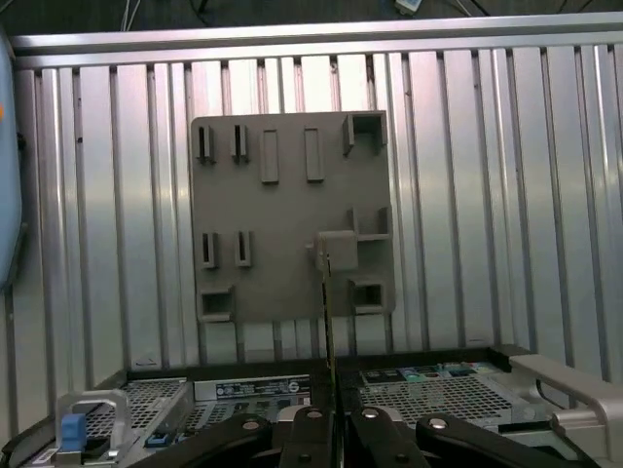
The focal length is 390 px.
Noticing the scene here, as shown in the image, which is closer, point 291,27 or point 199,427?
point 199,427

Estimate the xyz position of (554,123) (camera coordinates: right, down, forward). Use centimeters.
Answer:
(27.3, -13.0, 42.7)

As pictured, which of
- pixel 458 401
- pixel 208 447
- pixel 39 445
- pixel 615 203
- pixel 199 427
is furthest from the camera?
pixel 615 203

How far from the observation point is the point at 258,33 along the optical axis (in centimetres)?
41.8

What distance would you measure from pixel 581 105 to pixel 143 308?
1.739 feet

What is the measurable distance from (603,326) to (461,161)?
0.24 m

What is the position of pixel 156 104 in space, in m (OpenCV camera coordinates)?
(-0.166, -0.145, 0.414)

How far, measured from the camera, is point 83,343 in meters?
0.40

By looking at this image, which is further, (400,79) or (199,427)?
(400,79)

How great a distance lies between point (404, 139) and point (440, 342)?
8.76 inches

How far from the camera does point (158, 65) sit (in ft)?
1.36

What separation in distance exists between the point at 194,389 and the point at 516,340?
34.3cm

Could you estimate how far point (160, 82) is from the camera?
414 millimetres

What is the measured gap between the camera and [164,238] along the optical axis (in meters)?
0.41

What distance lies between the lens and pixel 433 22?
0.43 m

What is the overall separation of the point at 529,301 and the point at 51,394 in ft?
1.69

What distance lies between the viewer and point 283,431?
0.361ft

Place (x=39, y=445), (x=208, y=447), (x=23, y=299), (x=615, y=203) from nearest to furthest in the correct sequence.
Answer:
(x=208, y=447) → (x=39, y=445) → (x=23, y=299) → (x=615, y=203)

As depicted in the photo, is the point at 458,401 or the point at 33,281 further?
the point at 33,281

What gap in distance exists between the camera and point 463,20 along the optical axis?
0.43 m

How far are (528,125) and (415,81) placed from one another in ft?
0.44

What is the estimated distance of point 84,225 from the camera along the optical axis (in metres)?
0.41

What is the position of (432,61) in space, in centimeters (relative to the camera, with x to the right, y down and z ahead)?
(13.6, -19.7, 42.5)
